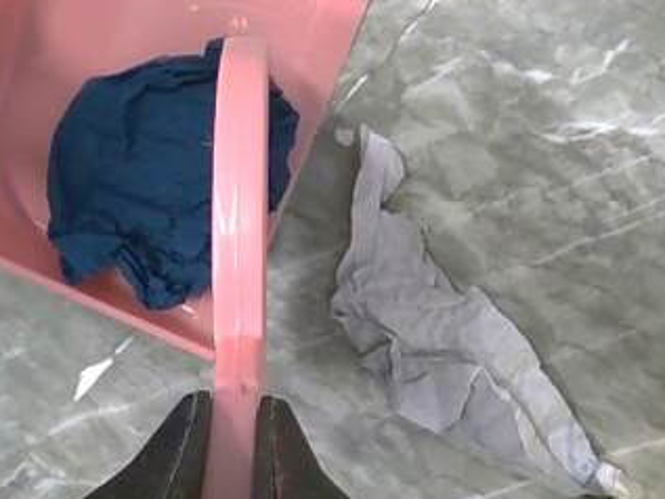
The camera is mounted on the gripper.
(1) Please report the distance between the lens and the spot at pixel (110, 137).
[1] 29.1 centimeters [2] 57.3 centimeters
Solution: 1
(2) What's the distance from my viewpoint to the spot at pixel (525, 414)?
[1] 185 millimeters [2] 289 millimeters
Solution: 2
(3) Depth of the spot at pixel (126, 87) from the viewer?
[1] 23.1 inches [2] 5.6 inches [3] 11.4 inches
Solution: 3
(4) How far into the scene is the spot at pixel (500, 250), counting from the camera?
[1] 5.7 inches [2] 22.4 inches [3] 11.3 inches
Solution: 3
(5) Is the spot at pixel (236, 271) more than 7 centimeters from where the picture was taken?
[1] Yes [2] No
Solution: 1
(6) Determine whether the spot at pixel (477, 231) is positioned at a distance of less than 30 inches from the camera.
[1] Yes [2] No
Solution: 1
